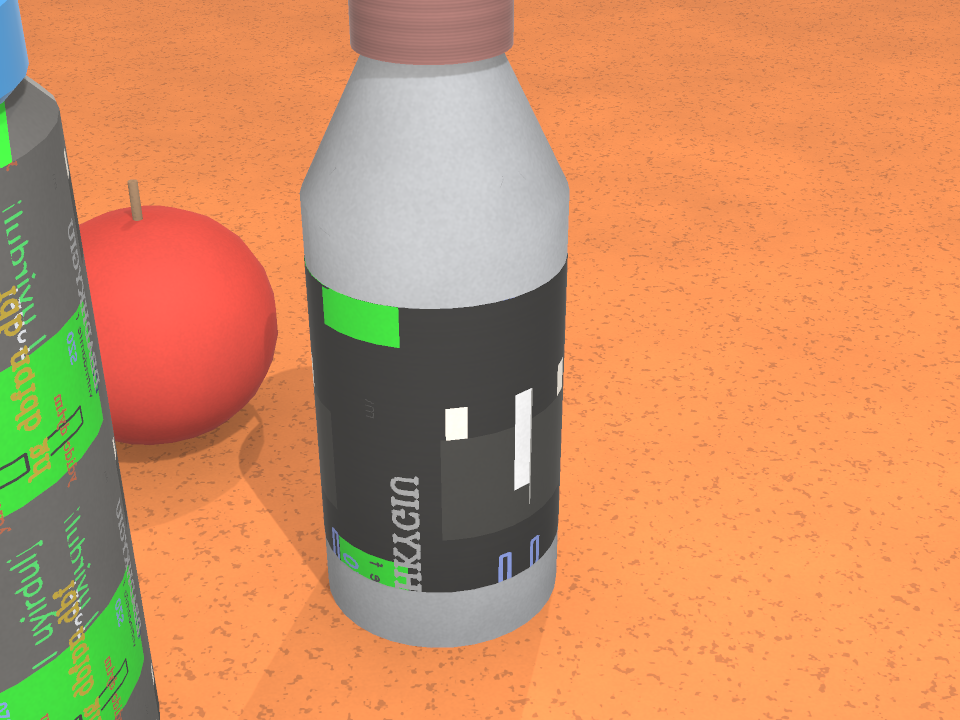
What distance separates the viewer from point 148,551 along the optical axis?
298 millimetres

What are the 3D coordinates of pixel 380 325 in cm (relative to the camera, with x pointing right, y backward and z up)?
(-1.8, -23.3, 0.6)

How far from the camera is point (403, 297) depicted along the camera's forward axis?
22.9 cm

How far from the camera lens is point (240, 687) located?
0.258 meters

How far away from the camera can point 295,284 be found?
0.425m

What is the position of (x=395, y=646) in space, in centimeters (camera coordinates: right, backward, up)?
(-1.8, -26.9, -6.1)

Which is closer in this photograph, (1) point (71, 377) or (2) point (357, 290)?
(1) point (71, 377)

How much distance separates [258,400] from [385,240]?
5.74 inches

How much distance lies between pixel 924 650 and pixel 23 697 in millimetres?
180

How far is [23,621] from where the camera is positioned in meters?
0.188

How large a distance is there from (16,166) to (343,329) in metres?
0.082

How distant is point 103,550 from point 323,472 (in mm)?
69

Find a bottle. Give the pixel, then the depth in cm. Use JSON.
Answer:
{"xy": [437, 328], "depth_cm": 23.1}

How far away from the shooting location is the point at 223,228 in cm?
32.9

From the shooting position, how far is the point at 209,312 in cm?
30.9

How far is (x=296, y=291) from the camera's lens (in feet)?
1.380

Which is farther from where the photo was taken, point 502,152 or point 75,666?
point 502,152

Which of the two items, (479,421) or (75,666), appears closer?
(75,666)
